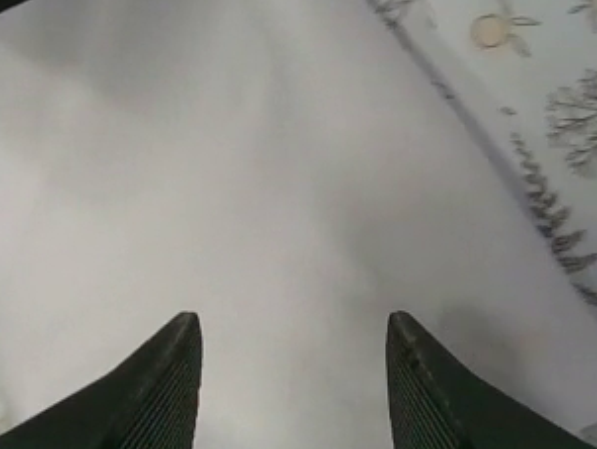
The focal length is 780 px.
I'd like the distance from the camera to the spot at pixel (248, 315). ~212 mm
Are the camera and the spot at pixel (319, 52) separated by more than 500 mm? No
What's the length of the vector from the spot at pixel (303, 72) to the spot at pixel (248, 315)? ~67 mm
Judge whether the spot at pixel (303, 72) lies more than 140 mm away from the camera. Yes
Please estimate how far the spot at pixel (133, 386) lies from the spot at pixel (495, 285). ~104 mm
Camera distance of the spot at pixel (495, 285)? ~182 mm
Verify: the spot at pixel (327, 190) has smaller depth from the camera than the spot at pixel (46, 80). Yes
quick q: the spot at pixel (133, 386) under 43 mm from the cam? No
